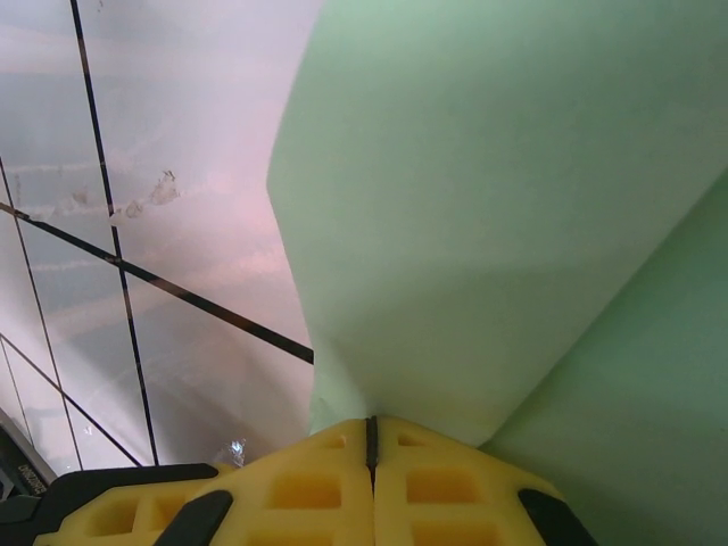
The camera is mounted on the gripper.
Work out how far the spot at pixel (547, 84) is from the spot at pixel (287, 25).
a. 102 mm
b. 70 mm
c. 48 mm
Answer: c. 48 mm
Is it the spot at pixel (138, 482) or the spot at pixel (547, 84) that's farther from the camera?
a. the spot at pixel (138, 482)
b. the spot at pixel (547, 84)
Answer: a. the spot at pixel (138, 482)
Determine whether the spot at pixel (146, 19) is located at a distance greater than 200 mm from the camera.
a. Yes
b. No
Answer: b. No
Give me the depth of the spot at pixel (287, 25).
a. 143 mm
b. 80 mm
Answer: b. 80 mm
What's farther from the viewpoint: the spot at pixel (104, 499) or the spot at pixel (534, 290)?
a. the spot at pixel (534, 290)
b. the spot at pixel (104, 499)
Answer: b. the spot at pixel (104, 499)
